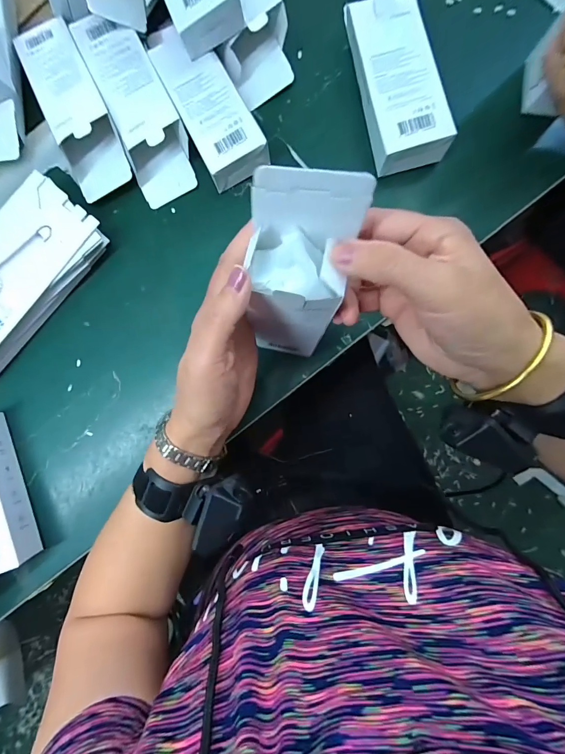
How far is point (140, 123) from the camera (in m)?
0.360
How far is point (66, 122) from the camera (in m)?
0.366
